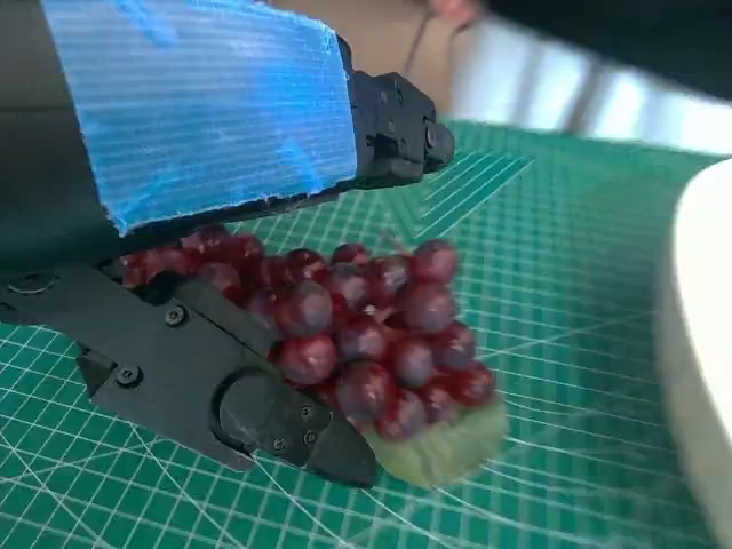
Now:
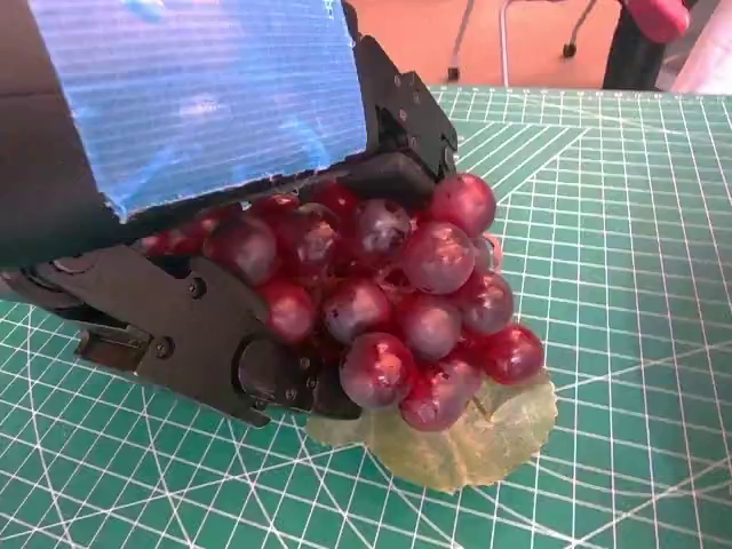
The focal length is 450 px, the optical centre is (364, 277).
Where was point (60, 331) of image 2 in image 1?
hidden
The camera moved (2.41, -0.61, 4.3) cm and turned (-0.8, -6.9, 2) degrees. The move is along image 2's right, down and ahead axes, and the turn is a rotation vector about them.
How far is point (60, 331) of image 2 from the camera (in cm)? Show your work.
Match in image 1: hidden, so can't triangulate
Estimated depth ≈ 18.0 cm
